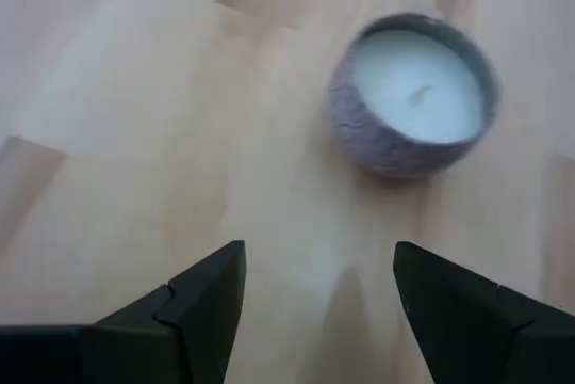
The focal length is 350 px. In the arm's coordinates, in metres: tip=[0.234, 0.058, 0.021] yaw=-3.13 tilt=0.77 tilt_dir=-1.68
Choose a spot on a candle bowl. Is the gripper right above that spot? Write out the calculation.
Candle bowl: pixel (405, 156)
Going straight down, the gripper lands at: (312, 268)
Offset right in the picture ≈ 0.028 m
Offset up in the picture ≈ 0.034 m
Picture right, in the arm's axes = (cos(yaw), sin(yaw)) = (cos(-3.13), sin(-3.13)) = (-1.000, -0.012)
Picture up, in the arm's axes = (-sin(yaw), cos(yaw)) = (0.012, -1.000)
Move = offset right × picture right + offset up × picture up = 0.028 × (-1.000, -0.012) + 0.034 × (0.012, -1.000) = (-0.028, -0.034) m
Target = tip + move = (0.234, 0.058) + (-0.028, -0.034) = (0.206, 0.024) m
Distance to move = √((-0.028)² + (-0.034)²) = 0.044 m
Lined up (within 0.02 m)? 0.044 ≥ 0.02, so no
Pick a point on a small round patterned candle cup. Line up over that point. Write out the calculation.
Small round patterned candle cup: pixel (413, 94)
Going straight down, the gripper lands at: (312, 268)
Offset right in the picture ≈ 0.032 m
Offset up in the picture ≈ 0.054 m
Picture right, in the arm's axes = (cos(yaw), sin(yaw)) = (cos(-3.13), sin(-3.13)) = (-1.000, -0.012)
Picture up, in the arm's axes = (-sin(yaw), cos(yaw)) = (0.012, -1.000)
Move = offset right × picture right + offset up × picture up = 0.032 × (-1.000, -0.012) + 0.054 × (0.012, -1.000) = (-0.031, -0.054) m
Target = tip + move = (0.234, 0.058) + (-0.031, -0.054) = (0.203, 0.004) m
Distance to move = √((-0.031)² + (-0.054)²) = 0.062 m
Lined up already (within 0.02 m)? 0.062 ≥ 0.02, so no
